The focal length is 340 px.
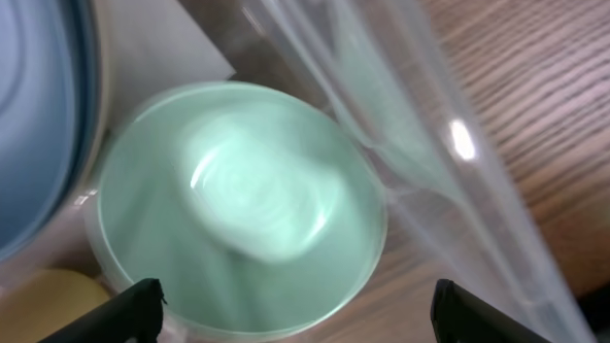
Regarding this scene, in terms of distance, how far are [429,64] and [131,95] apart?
0.155 meters

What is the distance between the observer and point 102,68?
16.4 cm

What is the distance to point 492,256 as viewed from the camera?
22.9 cm

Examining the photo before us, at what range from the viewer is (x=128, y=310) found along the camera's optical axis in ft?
0.250

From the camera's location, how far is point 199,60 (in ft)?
0.546

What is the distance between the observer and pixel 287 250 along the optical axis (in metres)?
0.191

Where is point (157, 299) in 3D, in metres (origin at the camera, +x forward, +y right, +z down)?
(0.092, -0.041, 0.036)

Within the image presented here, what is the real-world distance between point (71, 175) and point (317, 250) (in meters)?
0.144

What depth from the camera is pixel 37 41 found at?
156mm

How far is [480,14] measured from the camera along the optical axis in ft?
0.553

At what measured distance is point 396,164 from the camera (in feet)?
0.644

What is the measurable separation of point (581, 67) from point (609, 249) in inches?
5.42

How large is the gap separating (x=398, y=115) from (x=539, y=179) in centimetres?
10.3

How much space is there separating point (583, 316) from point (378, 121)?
0.711 feet

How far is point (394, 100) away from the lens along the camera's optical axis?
18.2 centimetres

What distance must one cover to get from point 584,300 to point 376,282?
0.524ft

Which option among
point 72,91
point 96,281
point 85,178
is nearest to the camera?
point 72,91

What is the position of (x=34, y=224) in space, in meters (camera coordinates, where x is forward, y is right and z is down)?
(0.187, -0.155, 0.030)

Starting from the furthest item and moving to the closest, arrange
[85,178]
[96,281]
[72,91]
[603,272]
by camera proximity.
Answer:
[603,272] > [96,281] > [85,178] > [72,91]

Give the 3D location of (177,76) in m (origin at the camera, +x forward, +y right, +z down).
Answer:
(0.169, -0.064, -0.048)

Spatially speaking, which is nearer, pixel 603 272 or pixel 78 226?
pixel 78 226

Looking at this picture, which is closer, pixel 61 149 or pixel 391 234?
pixel 61 149
